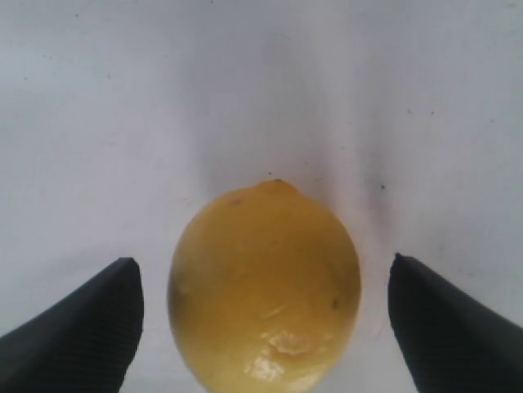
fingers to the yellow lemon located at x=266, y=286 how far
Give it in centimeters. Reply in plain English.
2.9 centimetres.
